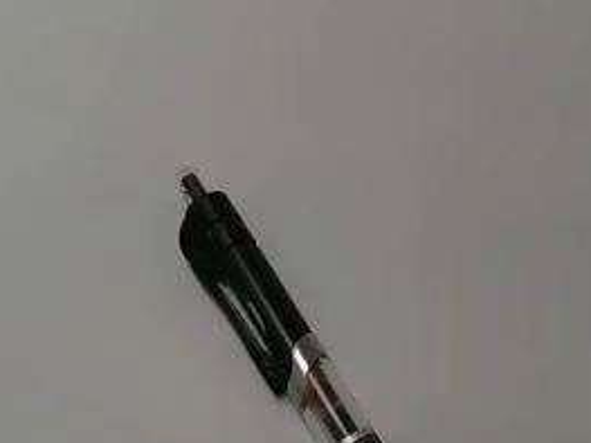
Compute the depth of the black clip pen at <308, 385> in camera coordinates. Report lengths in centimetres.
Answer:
19
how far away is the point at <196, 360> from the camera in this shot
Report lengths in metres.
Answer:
0.21
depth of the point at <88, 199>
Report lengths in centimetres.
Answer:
22
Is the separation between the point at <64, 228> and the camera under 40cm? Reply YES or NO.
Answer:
YES
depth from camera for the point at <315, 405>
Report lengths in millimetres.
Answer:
192
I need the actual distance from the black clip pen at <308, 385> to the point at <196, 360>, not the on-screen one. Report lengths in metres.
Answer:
0.03
